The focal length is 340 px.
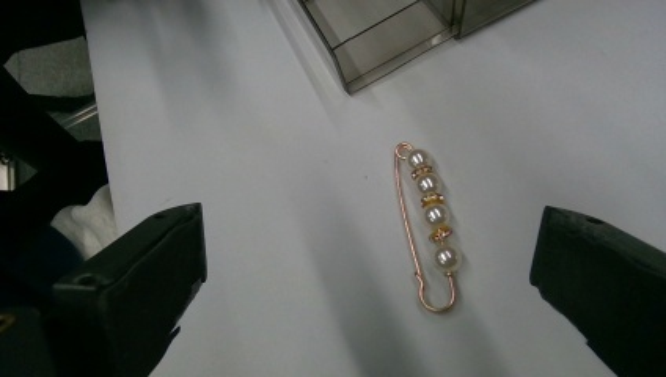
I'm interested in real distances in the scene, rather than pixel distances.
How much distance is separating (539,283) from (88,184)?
1.334 feet

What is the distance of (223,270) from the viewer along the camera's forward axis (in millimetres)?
159

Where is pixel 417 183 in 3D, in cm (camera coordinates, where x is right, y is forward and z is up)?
(3.8, 15.2, 0.3)

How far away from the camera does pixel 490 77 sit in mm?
164

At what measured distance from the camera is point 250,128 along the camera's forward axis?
18.6 cm

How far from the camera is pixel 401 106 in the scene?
17.0 cm

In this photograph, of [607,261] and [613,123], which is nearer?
[607,261]

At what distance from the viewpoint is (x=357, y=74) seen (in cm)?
17.6

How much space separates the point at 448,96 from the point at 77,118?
4.489 feet

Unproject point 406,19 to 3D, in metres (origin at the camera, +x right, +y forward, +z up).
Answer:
(0.035, 0.158, 0.079)

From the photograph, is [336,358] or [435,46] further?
[435,46]

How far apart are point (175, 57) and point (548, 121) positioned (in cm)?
21.8

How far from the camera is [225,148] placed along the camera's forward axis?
0.606 feet

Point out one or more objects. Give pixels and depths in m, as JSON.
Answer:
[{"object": "gold pin brooch", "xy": [428, 225], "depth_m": 0.145}]

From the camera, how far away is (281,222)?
0.530 ft

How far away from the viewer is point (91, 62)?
239 millimetres

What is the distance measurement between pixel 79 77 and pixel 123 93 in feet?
4.572

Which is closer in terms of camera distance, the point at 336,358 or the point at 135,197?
the point at 336,358
